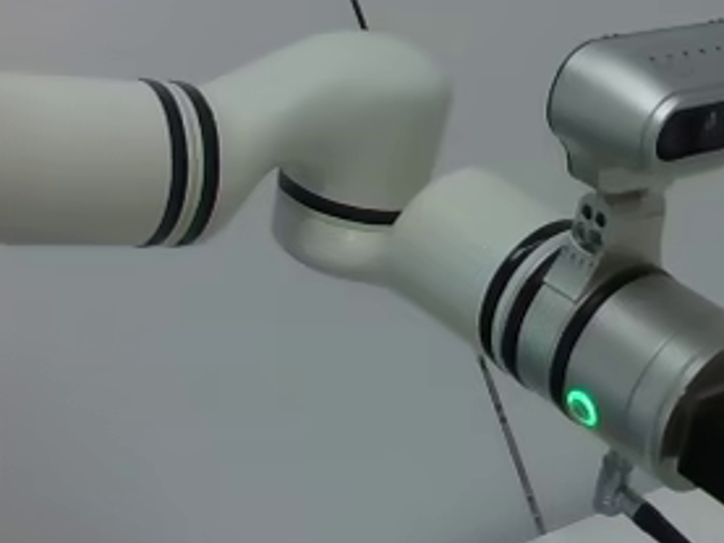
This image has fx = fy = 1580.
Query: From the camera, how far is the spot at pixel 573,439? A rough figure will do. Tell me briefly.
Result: 91 centimeters from the camera.
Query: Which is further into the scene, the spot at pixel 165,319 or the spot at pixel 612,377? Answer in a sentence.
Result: The spot at pixel 165,319 is deeper.
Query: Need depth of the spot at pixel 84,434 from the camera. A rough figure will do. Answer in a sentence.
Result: It's 89 centimeters away.
